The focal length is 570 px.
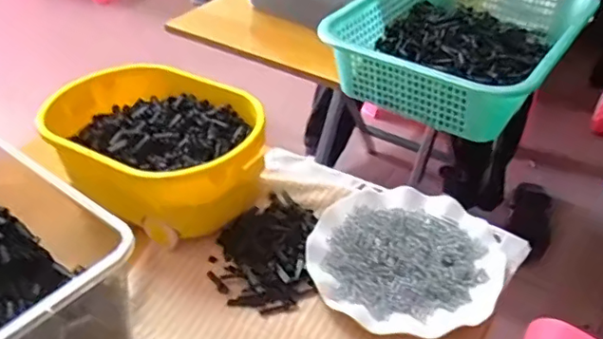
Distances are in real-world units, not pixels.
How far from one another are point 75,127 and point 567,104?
1.515m

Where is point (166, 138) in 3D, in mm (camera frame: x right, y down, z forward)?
(-138, -32, 596)

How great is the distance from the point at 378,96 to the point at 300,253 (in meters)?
0.305

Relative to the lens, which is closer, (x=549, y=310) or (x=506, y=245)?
(x=506, y=245)

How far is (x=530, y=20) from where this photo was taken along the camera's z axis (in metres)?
0.934

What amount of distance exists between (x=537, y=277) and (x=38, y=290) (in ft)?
3.857

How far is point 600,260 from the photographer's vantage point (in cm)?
131.4

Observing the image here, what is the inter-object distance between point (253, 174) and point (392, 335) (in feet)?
0.647

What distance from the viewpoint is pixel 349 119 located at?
1391 millimetres

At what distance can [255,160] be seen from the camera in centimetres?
55.1

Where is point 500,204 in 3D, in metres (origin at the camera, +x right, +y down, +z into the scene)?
(0.461, 0.081, 1.288)

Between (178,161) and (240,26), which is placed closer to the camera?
(178,161)

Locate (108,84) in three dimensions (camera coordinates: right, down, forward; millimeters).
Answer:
(-219, -96, 665)

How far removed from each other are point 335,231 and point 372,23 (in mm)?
416

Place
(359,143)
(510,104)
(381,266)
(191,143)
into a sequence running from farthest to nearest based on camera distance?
(359,143) > (510,104) > (191,143) > (381,266)

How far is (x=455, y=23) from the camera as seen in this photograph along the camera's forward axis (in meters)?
0.859

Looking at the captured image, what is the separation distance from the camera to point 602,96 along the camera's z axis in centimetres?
162.9

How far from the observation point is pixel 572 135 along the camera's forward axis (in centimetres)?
159.3

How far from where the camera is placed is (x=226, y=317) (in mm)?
519

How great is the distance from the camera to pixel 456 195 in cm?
130.6

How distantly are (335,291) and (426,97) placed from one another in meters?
0.315

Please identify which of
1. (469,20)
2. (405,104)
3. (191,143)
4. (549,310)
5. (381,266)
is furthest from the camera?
(549,310)

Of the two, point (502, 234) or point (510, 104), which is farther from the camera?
point (510, 104)
